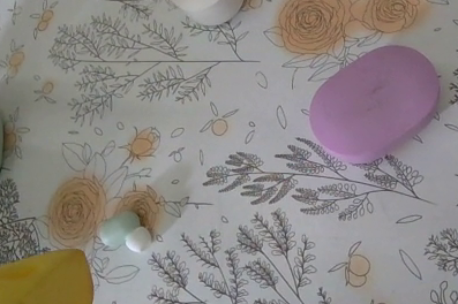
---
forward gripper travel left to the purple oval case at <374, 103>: 104 millimeters.
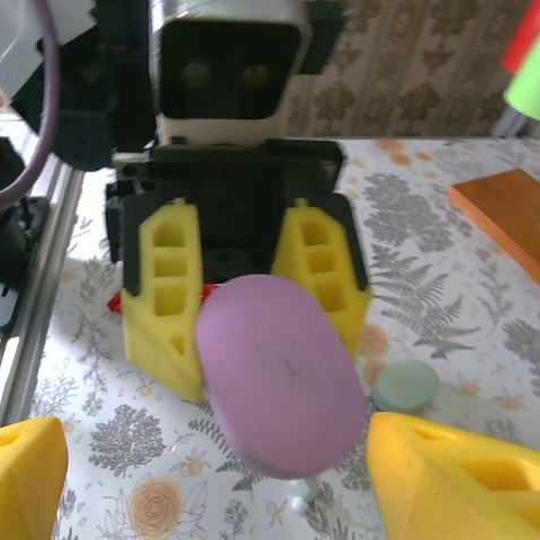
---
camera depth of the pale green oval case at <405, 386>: 380 millimeters.
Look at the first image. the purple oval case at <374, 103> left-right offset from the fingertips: Right by 43 millimeters.
